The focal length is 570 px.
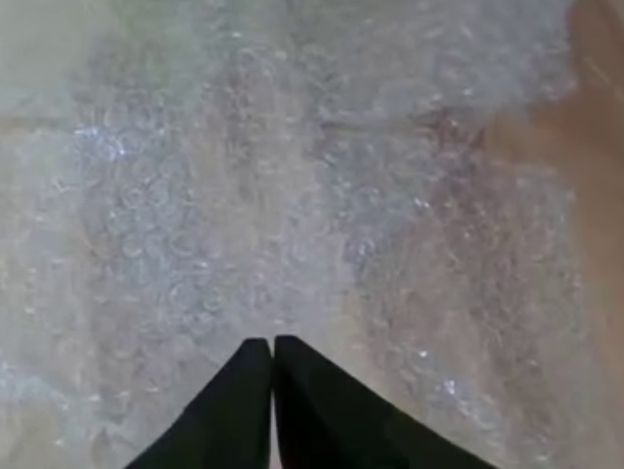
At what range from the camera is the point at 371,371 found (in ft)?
0.646

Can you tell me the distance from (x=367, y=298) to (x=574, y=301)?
0.070 meters

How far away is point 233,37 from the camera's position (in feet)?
0.798

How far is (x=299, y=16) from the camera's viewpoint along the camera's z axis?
248mm

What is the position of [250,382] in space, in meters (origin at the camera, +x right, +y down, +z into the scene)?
(-0.009, 0.022, 0.081)

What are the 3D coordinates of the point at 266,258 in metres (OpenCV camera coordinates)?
(-0.017, 0.009, 0.209)

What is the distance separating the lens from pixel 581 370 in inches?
7.95

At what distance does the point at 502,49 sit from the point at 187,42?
12.9cm

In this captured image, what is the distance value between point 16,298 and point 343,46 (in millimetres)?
165

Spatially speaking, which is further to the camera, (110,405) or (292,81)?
(292,81)

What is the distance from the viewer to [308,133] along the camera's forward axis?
9.00 inches

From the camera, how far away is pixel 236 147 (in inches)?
8.85

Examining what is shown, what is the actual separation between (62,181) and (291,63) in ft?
0.345

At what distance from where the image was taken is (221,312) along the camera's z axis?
0.201 m

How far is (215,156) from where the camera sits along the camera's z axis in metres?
0.223

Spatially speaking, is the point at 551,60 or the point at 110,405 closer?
the point at 110,405

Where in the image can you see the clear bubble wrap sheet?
(191, 214)
